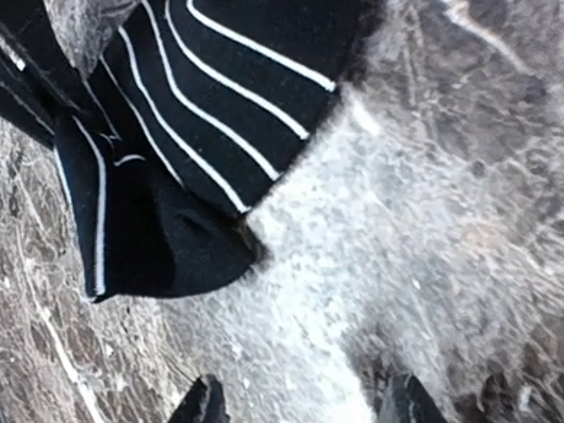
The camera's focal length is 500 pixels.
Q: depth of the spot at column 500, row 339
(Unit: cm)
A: 9.4 centimeters from the camera.
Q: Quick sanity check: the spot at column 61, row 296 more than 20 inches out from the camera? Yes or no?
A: No.
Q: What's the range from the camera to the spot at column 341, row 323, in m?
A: Its depth is about 0.113 meters.
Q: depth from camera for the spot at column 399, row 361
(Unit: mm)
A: Somewhere near 105 millimeters.
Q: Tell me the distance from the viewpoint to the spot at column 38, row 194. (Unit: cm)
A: I'd say 17.6 centimeters.
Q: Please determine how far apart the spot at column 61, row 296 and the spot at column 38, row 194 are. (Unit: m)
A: ~0.040 meters
